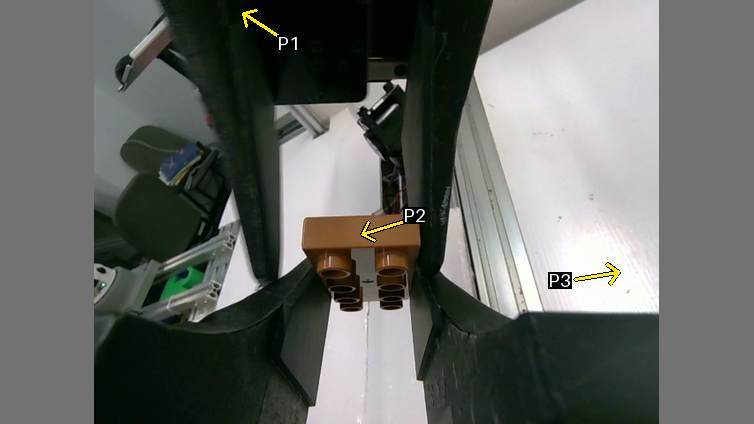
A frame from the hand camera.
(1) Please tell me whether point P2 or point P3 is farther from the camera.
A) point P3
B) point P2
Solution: A)
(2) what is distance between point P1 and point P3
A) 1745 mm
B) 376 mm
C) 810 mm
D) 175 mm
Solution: B)
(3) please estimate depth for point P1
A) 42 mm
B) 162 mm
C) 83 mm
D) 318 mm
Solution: C)
